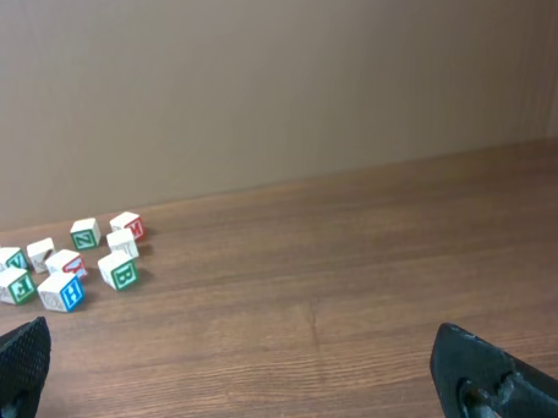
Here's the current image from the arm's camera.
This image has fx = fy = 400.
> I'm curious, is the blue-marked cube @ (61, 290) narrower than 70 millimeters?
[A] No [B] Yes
[B]
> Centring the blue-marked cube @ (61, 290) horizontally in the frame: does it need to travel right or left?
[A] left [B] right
[B]
